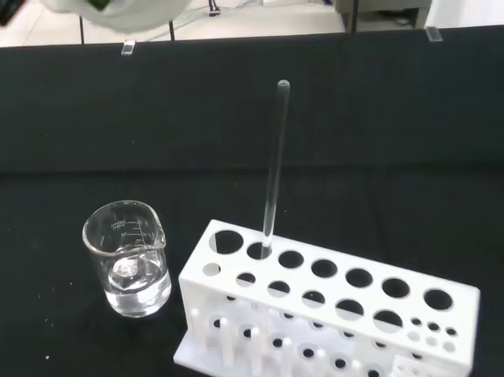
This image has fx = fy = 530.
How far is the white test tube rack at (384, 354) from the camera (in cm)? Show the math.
True span ~ 22.7 cm
Edge pixels: (182, 296), (470, 370)
Span in pixels = sqrt((470 - 182)**2 + (370 - 296)**2) = 297 px
Distance from the camera = focal length * true span / span in pixels = 530 * 22.7 / 297 = 40.5 cm
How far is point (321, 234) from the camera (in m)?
0.583
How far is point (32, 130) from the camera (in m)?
0.750
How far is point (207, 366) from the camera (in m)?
0.477
